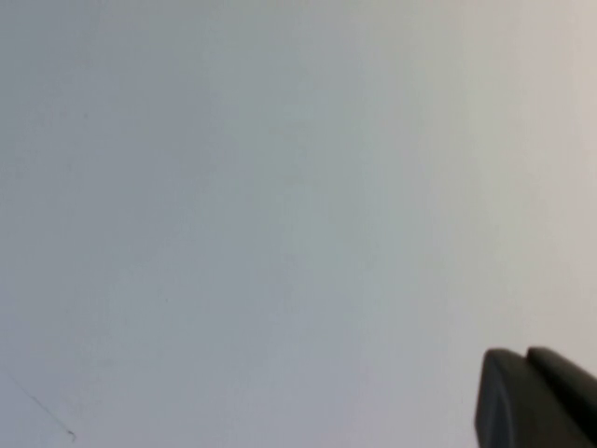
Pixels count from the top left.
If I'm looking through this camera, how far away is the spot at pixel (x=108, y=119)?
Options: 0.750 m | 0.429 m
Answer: 0.429 m
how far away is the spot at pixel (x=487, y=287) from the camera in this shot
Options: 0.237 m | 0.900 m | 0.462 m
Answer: 0.462 m
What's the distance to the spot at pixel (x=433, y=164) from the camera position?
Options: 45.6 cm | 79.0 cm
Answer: 45.6 cm
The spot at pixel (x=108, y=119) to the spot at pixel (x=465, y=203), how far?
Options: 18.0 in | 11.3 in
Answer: 11.3 in
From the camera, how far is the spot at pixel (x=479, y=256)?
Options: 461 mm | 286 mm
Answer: 461 mm
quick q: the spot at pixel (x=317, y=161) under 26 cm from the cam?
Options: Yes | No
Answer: No
